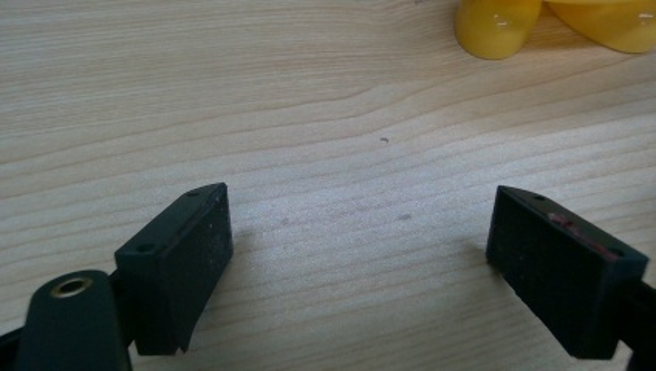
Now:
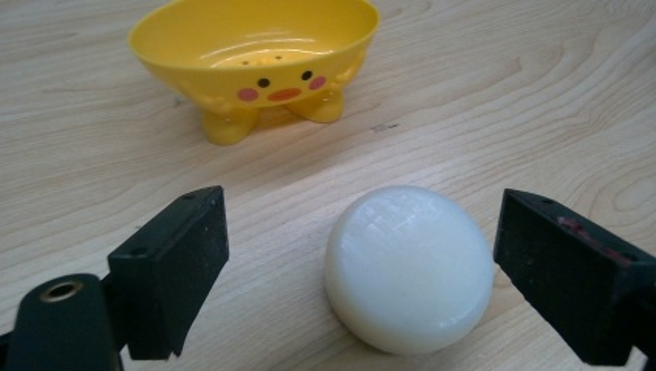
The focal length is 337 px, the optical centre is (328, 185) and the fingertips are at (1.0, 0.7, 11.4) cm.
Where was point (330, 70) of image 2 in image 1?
out of view
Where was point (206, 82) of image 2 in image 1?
out of view
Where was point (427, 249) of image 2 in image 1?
out of view
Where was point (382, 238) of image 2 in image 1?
out of view
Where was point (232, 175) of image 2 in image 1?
[500, 99]
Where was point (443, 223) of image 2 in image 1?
out of view
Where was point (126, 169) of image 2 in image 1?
[362, 65]
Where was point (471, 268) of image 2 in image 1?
out of view
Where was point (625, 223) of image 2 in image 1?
out of view
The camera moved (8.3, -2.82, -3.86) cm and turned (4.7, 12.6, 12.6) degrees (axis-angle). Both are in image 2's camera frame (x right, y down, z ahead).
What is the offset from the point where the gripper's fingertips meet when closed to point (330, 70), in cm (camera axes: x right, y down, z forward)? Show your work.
Same point in image 1: out of view, so can't triangulate
Depth by eye ~ 16.8 cm
Right of the camera = (x - centre x) * depth / focal length = (330 - 328) * 16.8 / 337 = 0.1 cm
Down from the camera = (y - centre y) * depth / focal length = (70 - 185) * 16.8 / 337 = -5.7 cm
Offset = (right, down, depth) - fingertips = (0.1, -5.7, 16.8) - (1.0, 0.7, 11.4) = (-0.9, -6.4, 5.4) cm
Would closing now pinch that exact spot? no
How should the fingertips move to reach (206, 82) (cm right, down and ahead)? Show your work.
Same point in image 1: out of view, so can't triangulate
Depth by eye ~ 15.2 cm
Right of the camera = (x - centre x) * depth / focal length = (206 - 328) * 15.2 / 337 = -5.5 cm
Down from the camera = (y - centre y) * depth / focal length = (82 - 185) * 15.2 / 337 = -4.6 cm
Offset = (right, down, depth) - fingertips = (-5.5, -4.6, 15.2) - (1.0, 0.7, 11.4) = (-6.5, -5.3, 3.8) cm
Would closing now pinch that exact spot? no
